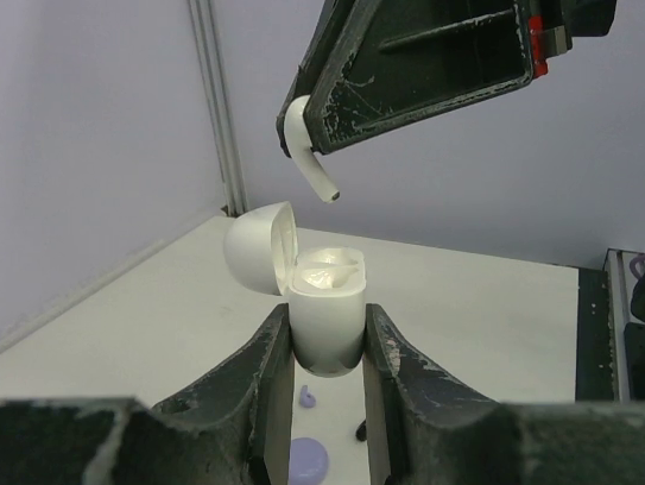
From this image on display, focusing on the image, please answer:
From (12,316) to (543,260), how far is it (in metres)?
0.834

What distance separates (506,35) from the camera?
15.0cm

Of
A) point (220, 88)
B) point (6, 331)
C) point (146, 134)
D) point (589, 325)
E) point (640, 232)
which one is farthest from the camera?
point (220, 88)

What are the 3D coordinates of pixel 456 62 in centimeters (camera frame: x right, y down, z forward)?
(4.5, -6.0, 15.4)

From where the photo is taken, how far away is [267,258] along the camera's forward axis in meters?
0.117

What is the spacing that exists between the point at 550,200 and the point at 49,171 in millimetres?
767

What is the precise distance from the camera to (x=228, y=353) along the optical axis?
1.947 ft

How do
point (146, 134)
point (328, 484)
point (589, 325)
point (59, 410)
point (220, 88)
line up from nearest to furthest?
point (59, 410) → point (328, 484) → point (589, 325) → point (146, 134) → point (220, 88)

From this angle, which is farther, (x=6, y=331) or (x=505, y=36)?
(x=6, y=331)

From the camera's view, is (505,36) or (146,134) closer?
(505,36)

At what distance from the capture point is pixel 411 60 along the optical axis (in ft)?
0.476

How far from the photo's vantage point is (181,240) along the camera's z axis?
0.899 m

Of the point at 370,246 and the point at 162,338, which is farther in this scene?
the point at 370,246

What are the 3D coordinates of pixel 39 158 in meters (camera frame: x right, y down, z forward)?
(-0.392, -0.116, 0.652)

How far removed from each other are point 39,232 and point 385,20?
676 millimetres

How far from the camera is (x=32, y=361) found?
0.606m

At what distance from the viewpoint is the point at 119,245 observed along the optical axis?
79.4 centimetres

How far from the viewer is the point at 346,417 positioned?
484mm

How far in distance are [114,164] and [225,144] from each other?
259mm

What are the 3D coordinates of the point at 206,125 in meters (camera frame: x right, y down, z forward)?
(-0.233, -0.234, 0.942)

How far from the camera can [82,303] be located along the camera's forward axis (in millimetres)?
721

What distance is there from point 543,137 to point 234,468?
2.531ft

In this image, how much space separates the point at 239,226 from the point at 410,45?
3.08 inches
